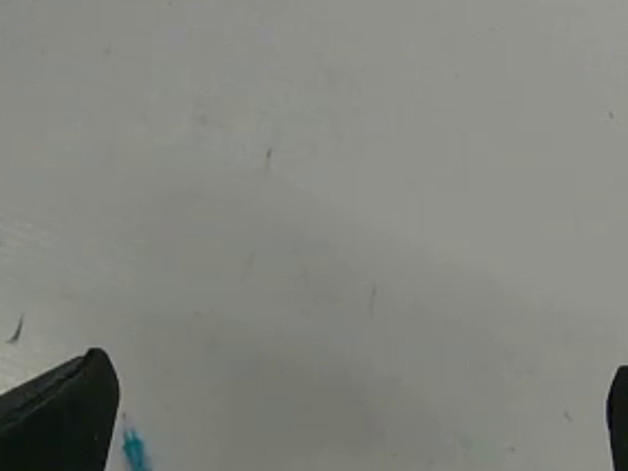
[request] I'm trying to figure out if the surface at [100, 315] or the surface at [461, 137] is closer to the camera. Which? Answer in a sentence.
[reply] I'd say the surface at [100, 315].
[request] Say how far the surface at [426, 260] is from the surface at [538, 384]. Roughly is fine. Answer in a sentence.
[reply] It comes to 9 cm.
[request] How far away from the viewer does the surface at [195, 128] sit? Roughly is fine. Tell me briefly.
[reply] Roughly 43 cm.
[request] Give me the depth of the surface at [426, 260]. Roughly is fine. Tell me briefly.
[reply] Around 45 cm.
[request] What depth would a depth sensor at the camera report for the surface at [95, 62]? Roughly is fine. Tell me briefly.
[reply] Roughly 43 cm from the viewpoint.
